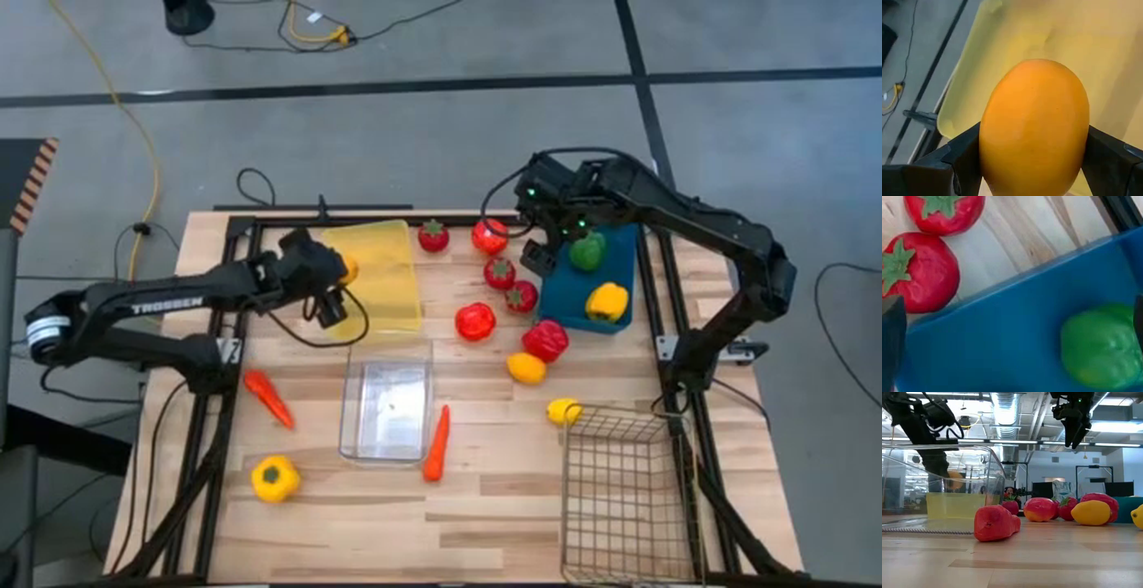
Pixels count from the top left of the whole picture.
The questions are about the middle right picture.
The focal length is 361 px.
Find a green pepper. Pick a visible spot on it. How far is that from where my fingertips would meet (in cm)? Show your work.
Where the fingertips would meet: pixel (1022, 311), depth ≈ 10.9 cm
Green pepper: pixel (1105, 346), depth ≈ 28.8 cm
Ahead = object depth - fingertip depth = 28.8 - 10.9 = 17.9 cm
Right of the fingertips ≈ 8.4 cm
Down from the fingertips ≈ 5.9 cm
Distance = √(ahead² + right² + down²) = √(17.9² + 8.4² + 5.9²) = 20.6 cm
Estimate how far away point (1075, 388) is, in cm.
35.5
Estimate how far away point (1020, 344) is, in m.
0.35
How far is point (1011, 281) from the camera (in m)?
0.31
